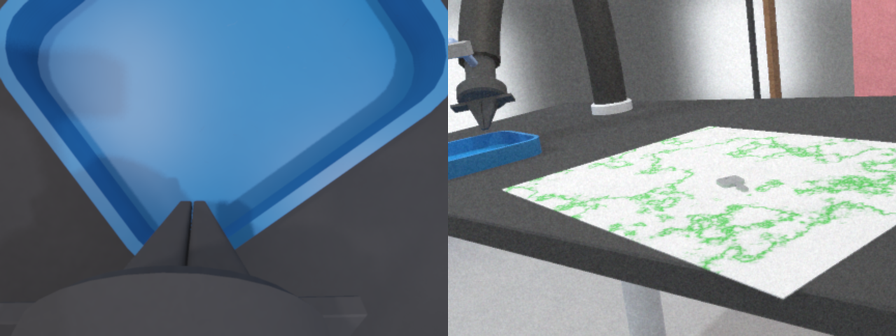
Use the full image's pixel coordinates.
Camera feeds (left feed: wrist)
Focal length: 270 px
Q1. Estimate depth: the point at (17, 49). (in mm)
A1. The distance between the lens and the point at (17, 49) is 139 mm.

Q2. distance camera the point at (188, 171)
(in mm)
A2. Relative to the camera, the point at (188, 171) sits at a depth of 156 mm.

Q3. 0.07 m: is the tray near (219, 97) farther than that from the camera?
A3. yep

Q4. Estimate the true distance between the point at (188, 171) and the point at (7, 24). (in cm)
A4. Between the point at (188, 171) and the point at (7, 24), the distance is 11.6 cm.

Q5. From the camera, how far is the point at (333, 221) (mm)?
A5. Along the camera's viewing axis, the point at (333, 221) is 159 mm out.

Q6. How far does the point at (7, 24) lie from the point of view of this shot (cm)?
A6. The camera is separated from the point at (7, 24) by 13.1 cm.

